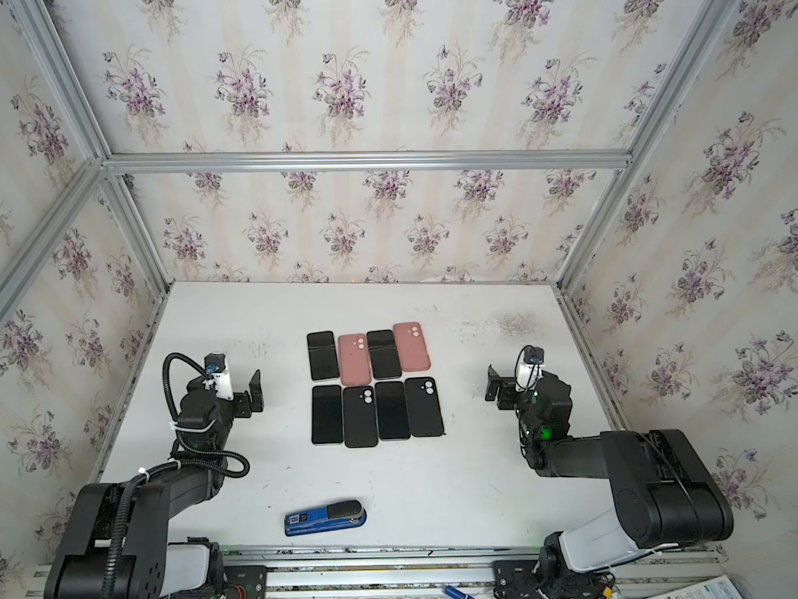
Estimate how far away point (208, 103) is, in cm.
93.2
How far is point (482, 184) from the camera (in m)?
1.078
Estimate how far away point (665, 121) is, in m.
0.902
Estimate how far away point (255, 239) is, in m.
1.190
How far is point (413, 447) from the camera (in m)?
0.928
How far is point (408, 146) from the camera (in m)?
1.015
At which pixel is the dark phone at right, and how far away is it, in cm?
(321, 345), 108.7 cm
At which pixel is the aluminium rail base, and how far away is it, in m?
(318, 574), 0.765 m
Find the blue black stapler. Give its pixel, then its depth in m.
(337, 513), 0.783 m
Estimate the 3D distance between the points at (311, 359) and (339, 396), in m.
0.129
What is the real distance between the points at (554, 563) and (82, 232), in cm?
108.4
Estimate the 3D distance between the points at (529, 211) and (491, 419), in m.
0.561
